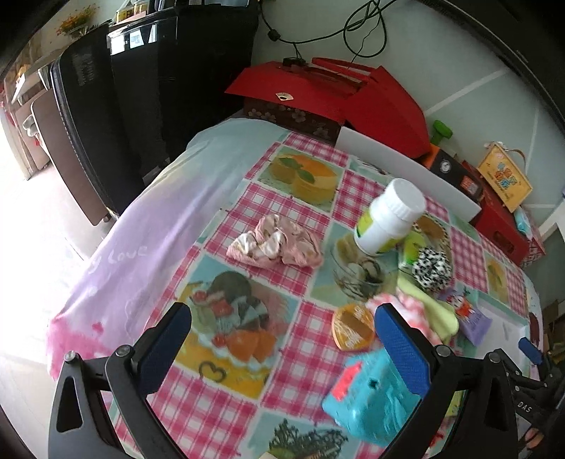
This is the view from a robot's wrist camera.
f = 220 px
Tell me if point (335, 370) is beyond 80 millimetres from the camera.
yes
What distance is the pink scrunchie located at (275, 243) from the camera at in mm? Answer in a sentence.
It's 219 millimetres away.
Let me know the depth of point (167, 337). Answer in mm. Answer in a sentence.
I'd say 78 millimetres.
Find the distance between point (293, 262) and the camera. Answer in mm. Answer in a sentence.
It's 232 millimetres away.
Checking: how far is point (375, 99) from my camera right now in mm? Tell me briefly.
Somewhere near 332 millimetres.
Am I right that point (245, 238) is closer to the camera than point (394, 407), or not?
no
